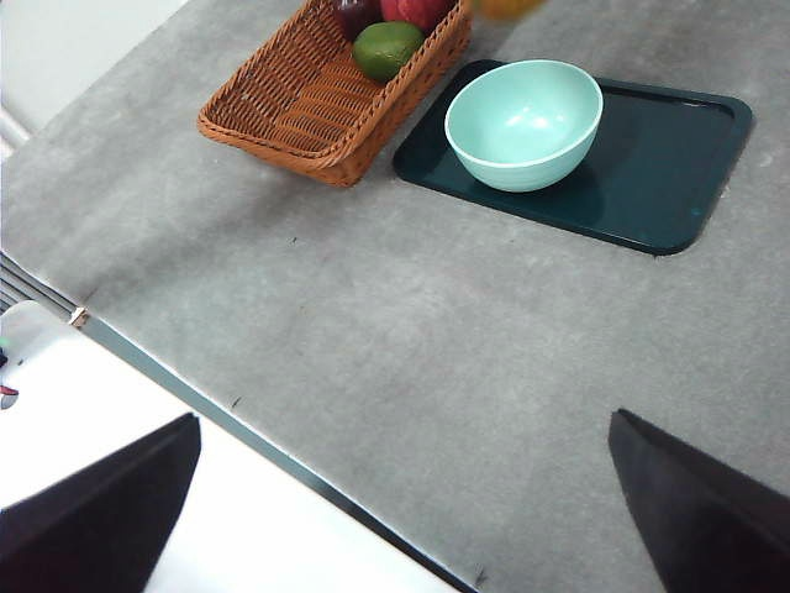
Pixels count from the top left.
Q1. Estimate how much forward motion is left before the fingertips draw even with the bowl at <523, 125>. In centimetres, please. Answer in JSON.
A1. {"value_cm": 39.9}

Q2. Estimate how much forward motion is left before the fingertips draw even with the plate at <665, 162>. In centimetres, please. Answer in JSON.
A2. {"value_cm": 34.1}

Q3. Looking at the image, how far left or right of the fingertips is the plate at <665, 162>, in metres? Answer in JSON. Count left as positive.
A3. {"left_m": -0.204}

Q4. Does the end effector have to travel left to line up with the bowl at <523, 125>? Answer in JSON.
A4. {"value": false}

